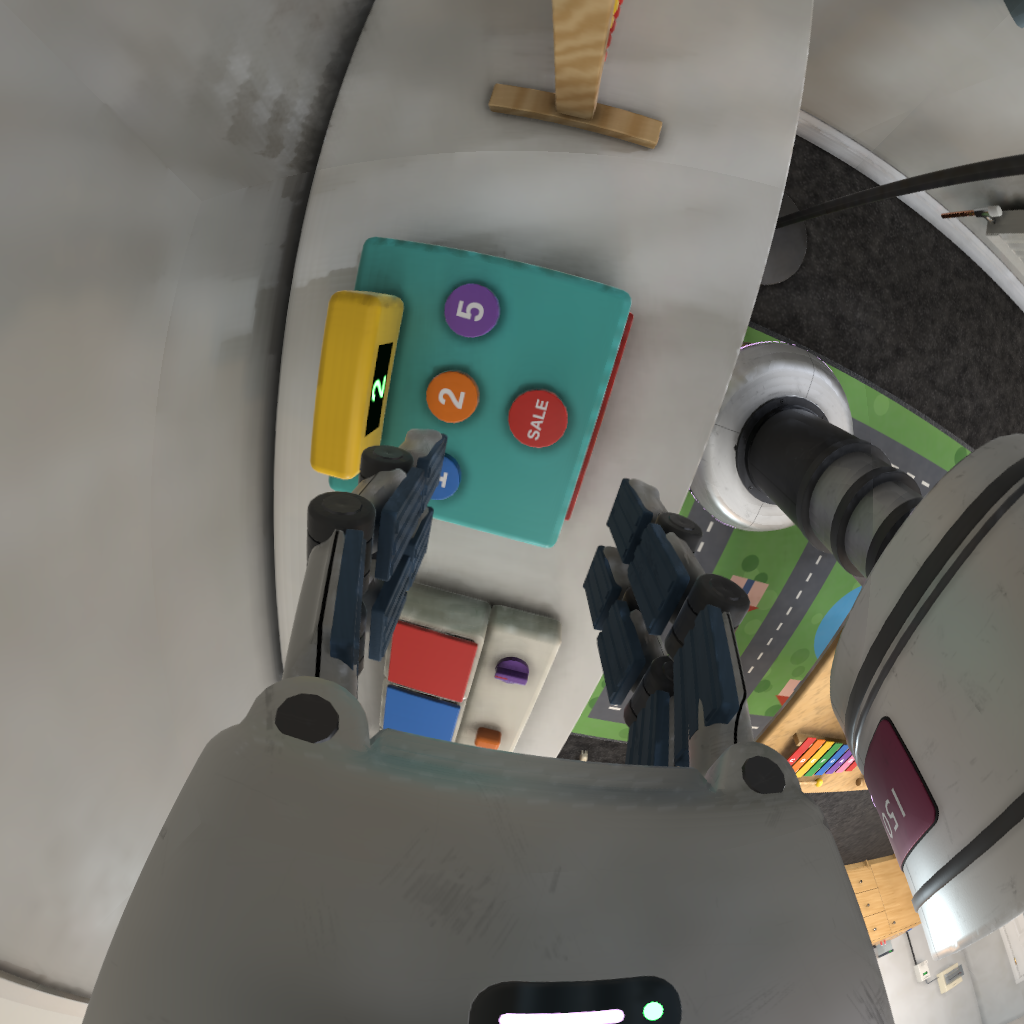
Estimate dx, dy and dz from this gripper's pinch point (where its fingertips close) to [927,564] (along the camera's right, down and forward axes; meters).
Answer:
(0.267, 0.025, 0.062)

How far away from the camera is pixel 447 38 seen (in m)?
0.248

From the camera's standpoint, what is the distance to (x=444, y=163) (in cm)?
30.6

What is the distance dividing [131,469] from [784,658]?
174.7 centimetres

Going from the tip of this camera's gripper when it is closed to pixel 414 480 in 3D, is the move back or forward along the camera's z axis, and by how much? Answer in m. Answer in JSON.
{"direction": "back", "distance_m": 0.034}

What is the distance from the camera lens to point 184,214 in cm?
21.4

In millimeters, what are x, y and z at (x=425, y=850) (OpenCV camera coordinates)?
(-8, 32, 35)

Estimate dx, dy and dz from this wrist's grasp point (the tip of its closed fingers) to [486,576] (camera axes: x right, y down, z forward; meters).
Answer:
(-0.029, 0.057, 0.320)

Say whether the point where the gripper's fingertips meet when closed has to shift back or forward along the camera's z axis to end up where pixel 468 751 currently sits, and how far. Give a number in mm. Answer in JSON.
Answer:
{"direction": "back", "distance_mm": 96}

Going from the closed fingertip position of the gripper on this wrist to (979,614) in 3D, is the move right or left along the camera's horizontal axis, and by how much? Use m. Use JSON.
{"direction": "right", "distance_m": 0.263}

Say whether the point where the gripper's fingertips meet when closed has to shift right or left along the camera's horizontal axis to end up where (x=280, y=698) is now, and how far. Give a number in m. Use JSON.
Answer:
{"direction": "left", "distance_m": 0.031}

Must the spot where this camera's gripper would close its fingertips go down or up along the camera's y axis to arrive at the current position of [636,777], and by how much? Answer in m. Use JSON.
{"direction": "down", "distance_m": 0.026}

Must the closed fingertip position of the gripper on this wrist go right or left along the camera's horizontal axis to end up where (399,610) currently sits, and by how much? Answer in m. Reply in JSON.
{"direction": "left", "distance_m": 0.036}

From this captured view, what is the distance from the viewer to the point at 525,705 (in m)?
0.490

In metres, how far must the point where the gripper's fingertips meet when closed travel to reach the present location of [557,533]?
0.202

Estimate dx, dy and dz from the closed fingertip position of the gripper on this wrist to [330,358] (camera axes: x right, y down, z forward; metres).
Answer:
(-0.111, -0.101, 0.101)

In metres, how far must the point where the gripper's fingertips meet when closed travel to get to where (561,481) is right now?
0.184

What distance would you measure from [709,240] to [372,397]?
0.980 feet

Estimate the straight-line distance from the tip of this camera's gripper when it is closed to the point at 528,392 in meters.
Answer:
0.171

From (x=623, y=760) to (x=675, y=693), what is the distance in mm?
1888
